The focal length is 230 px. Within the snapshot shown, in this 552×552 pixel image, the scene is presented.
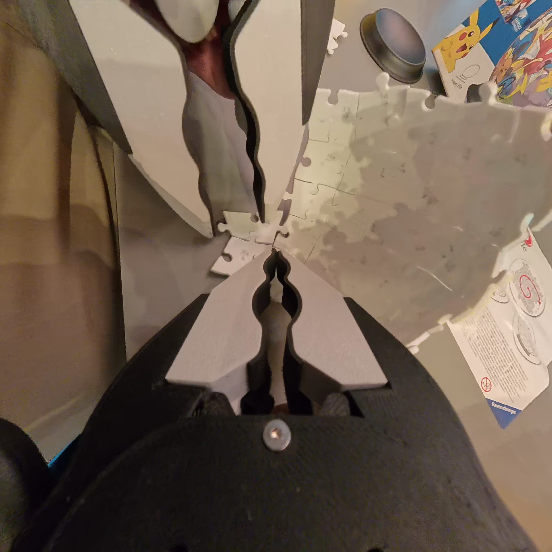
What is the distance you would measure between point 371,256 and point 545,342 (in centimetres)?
26.2

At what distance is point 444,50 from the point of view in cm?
25.9

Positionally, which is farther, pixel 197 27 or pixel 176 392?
pixel 197 27

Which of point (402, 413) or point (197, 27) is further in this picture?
point (197, 27)

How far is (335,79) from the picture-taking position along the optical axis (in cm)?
21.9

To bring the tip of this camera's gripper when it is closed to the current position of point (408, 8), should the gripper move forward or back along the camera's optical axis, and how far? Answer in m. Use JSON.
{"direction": "forward", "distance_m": 0.147}

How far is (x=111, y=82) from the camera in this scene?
0.077 meters

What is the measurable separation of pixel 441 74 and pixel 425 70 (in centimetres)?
2.7

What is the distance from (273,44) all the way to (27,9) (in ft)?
0.236

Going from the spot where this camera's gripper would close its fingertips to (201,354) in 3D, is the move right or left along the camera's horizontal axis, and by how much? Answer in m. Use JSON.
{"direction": "left", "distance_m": 0.023}

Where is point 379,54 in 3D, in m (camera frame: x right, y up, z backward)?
(0.109, 0.233, -0.244)

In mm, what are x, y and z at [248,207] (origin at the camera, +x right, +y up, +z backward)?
(-19, 46, -157)

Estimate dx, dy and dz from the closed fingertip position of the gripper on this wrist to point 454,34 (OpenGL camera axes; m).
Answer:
(0.194, 0.247, -0.099)

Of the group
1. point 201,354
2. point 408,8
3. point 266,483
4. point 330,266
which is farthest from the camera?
point 408,8

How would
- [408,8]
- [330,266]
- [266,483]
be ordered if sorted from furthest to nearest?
[408,8] → [330,266] → [266,483]

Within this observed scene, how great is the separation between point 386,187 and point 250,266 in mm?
90

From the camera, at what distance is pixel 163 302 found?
0.127 m

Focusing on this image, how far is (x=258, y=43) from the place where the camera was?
0.083 m

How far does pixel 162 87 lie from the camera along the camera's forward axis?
0.082 m

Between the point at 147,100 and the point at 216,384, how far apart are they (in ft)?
0.326

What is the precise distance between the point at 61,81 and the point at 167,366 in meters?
0.191

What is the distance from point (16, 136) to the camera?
4.75 inches

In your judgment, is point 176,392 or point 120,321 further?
point 120,321

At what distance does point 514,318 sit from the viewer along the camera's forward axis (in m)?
0.233

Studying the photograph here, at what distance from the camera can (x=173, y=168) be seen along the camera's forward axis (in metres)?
0.101

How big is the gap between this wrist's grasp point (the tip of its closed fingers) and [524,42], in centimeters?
30.9

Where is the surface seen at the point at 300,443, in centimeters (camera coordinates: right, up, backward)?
(0.5, -3.5, -4.8)
